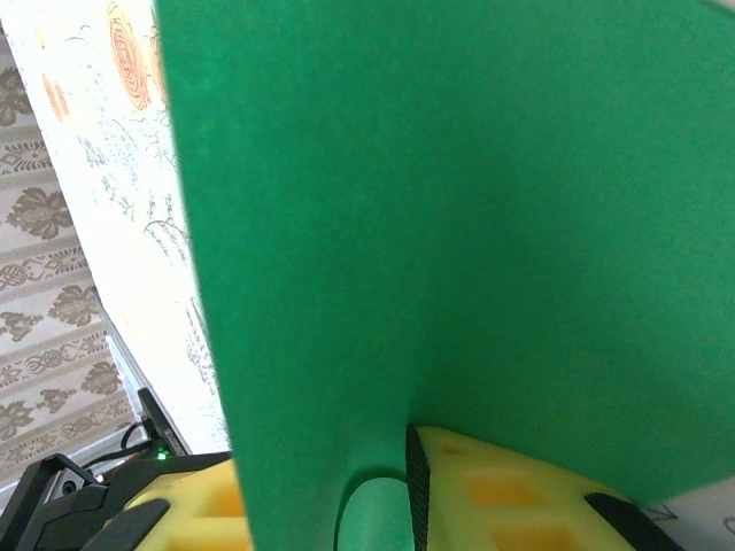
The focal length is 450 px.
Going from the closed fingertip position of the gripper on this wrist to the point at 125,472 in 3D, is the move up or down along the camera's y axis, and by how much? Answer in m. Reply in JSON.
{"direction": "down", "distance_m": 0.025}

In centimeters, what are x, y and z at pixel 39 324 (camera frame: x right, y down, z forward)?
(-45.6, 6.8, 61.0)

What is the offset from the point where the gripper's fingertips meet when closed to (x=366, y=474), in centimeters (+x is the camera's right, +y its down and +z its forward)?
(-0.2, 0.7, 0.2)

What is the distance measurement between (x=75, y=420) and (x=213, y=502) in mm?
806

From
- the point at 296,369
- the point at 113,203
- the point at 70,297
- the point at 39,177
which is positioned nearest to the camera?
the point at 296,369

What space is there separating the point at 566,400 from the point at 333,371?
36 mm

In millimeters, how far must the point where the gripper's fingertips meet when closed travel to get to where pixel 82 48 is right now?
229

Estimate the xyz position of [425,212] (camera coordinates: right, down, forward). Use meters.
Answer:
(0.008, -0.009, 0.068)

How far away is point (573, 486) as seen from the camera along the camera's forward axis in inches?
2.52

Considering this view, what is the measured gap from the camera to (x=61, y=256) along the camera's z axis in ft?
1.945

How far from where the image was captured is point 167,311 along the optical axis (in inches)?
10.32

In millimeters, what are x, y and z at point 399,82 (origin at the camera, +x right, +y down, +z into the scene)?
(4, -26, 61)

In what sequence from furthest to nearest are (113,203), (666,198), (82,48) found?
1. (113,203)
2. (82,48)
3. (666,198)

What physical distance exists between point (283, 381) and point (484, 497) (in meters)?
0.037

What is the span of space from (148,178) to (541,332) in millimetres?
188

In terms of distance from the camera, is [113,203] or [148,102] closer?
[148,102]

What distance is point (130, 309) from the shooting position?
377mm

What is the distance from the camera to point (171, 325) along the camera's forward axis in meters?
0.267

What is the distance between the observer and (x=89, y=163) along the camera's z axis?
0.295 metres

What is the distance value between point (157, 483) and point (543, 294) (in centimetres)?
12.3

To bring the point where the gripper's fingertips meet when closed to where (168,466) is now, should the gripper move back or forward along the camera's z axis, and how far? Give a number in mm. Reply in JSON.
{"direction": "forward", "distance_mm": 43}

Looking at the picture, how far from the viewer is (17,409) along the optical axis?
2.092ft

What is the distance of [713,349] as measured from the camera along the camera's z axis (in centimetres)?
4.8

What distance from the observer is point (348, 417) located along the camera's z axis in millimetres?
81

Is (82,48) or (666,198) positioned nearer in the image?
(666,198)

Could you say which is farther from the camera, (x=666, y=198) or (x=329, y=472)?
(x=329, y=472)

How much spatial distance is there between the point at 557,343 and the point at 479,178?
0.025 metres
